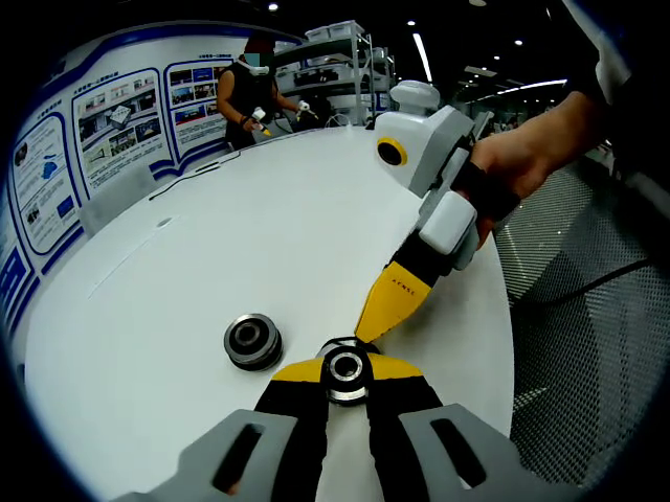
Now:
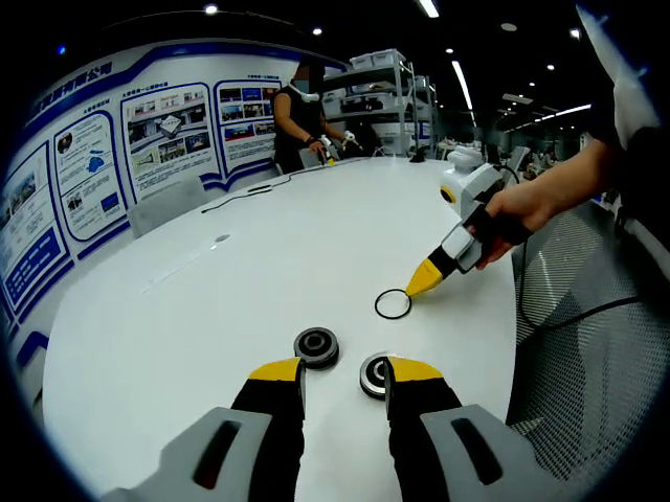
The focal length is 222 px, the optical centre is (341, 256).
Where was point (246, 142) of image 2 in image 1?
[197, 124]
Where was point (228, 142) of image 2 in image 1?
[179, 126]
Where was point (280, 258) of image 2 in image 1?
[219, 235]
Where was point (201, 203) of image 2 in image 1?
[151, 191]
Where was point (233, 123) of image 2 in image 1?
[184, 106]
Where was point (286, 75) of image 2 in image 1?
[237, 52]
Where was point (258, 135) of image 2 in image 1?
[209, 115]
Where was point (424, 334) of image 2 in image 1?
hidden
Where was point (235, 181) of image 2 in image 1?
[187, 165]
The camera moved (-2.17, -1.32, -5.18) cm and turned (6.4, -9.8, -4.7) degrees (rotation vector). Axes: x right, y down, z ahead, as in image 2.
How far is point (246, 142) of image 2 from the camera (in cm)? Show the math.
Match in image 1: (197, 124)
Lens distortion: too large to triangulate
Depth: about 204.4 cm
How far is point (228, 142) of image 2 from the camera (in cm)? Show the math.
Match in image 1: (179, 126)
Lens distortion: too large to triangulate
Depth: about 187.4 cm
